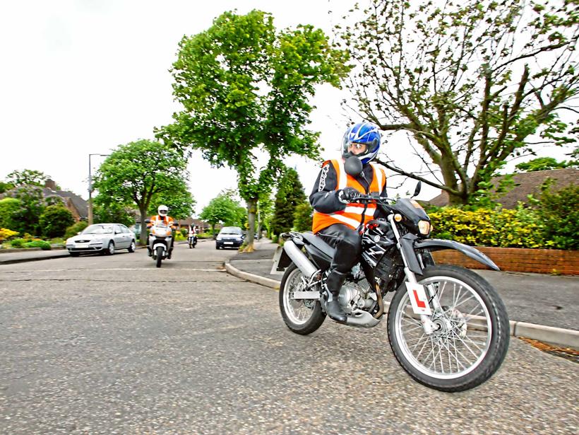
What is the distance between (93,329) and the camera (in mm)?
4383

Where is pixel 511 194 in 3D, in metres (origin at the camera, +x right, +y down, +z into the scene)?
(19.23, -2.02, 34.91)

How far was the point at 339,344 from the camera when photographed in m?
3.93

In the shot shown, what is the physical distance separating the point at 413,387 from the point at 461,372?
0.38 m

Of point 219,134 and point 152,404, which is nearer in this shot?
point 152,404

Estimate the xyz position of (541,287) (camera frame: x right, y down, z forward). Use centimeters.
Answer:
(445, 123, 710)

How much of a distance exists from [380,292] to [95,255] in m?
20.1

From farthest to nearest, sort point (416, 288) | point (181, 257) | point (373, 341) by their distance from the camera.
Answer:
1. point (181, 257)
2. point (373, 341)
3. point (416, 288)

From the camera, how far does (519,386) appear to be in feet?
9.54

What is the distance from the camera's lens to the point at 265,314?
5.35 meters

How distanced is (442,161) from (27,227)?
40.5m

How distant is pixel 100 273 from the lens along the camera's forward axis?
10289 millimetres

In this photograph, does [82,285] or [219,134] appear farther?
[219,134]

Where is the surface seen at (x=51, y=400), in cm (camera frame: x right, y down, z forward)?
(-150, 116, 255)

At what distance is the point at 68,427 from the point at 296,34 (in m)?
21.2

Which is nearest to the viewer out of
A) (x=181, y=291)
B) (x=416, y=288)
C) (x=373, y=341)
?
(x=416, y=288)

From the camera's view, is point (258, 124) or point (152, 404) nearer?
point (152, 404)

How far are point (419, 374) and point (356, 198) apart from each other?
1372 mm

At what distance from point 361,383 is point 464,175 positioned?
11312 mm

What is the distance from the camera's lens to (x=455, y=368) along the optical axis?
292 centimetres

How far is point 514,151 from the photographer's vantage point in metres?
11.7

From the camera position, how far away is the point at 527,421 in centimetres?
235

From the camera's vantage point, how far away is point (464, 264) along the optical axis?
31.8 feet
